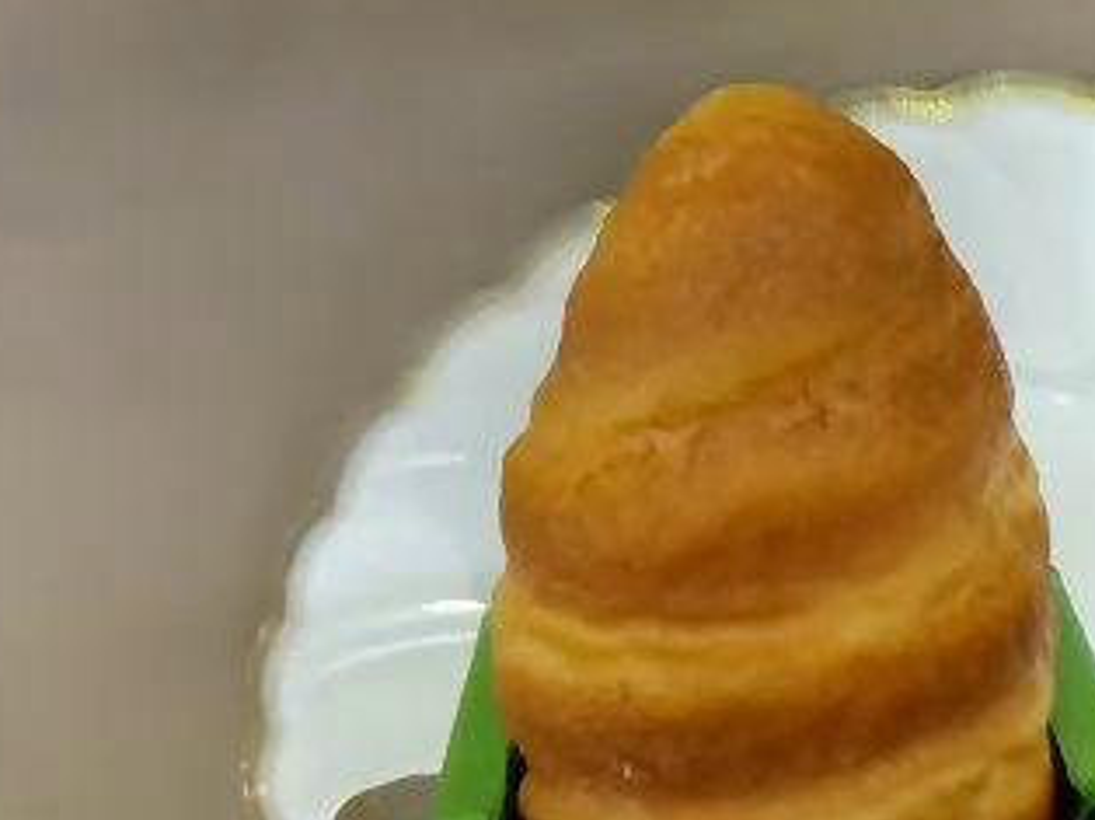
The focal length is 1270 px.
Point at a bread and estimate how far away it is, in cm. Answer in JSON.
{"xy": [779, 591], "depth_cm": 9.9}
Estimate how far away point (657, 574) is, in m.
0.100
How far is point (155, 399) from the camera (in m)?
0.177
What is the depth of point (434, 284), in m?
0.172
